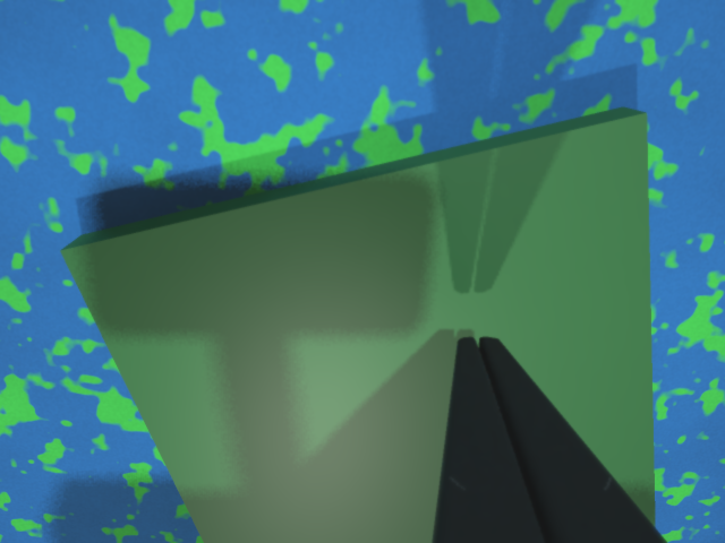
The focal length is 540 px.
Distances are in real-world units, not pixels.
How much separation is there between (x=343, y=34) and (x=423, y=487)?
0.10m

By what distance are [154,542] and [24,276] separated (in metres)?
0.08

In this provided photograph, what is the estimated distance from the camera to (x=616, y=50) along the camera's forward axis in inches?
3.82

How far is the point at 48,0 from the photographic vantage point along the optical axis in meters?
0.09

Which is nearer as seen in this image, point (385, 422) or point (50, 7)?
point (50, 7)

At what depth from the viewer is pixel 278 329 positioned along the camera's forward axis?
0.11 m

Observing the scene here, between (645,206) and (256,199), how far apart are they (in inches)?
2.83

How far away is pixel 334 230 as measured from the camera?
100 millimetres

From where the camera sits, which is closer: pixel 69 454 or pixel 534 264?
pixel 534 264

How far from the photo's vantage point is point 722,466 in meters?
0.14

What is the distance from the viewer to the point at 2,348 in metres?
0.12

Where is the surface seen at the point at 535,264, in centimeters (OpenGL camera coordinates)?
(3.3, 0.1, -10.4)

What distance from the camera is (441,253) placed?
0.336 ft

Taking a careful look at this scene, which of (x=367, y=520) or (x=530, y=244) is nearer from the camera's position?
(x=530, y=244)

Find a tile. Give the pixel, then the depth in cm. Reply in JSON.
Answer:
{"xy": [365, 318], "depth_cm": 10.8}

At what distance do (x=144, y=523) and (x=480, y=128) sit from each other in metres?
0.13

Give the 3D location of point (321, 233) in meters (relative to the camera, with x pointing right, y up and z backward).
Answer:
(-0.008, 0.007, -0.100)

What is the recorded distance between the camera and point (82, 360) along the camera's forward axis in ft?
0.39
